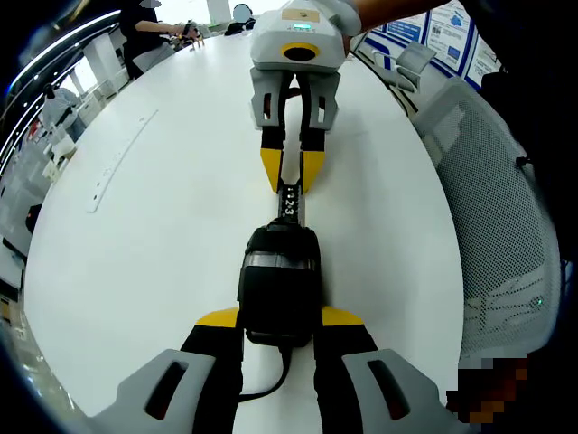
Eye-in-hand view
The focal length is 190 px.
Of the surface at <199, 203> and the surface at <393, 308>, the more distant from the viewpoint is the surface at <199, 203>.
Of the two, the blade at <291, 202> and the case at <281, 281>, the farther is the blade.
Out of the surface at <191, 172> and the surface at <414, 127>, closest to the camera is the surface at <191, 172>.
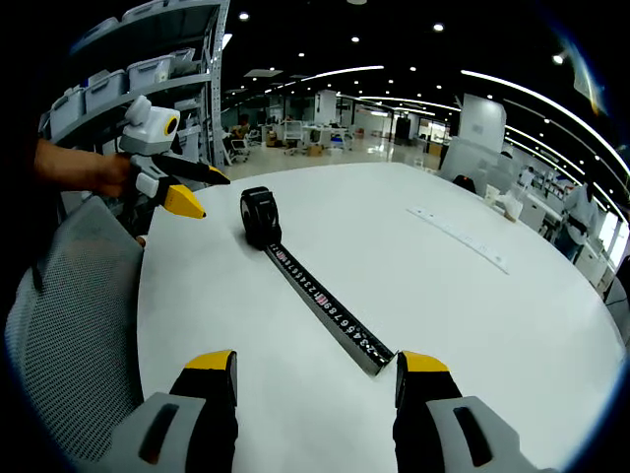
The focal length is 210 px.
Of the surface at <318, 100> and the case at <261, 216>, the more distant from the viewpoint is the surface at <318, 100>.
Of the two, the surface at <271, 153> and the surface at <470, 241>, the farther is the surface at <271, 153>.
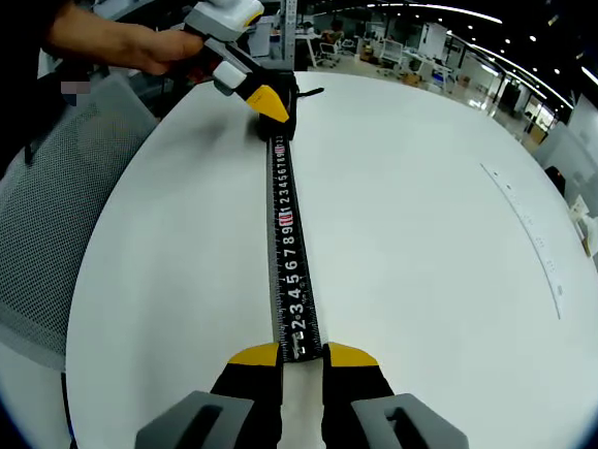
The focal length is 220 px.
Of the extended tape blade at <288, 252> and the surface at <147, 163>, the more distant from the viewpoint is the surface at <147, 163>.
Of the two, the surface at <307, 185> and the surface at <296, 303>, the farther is the surface at <307, 185>.
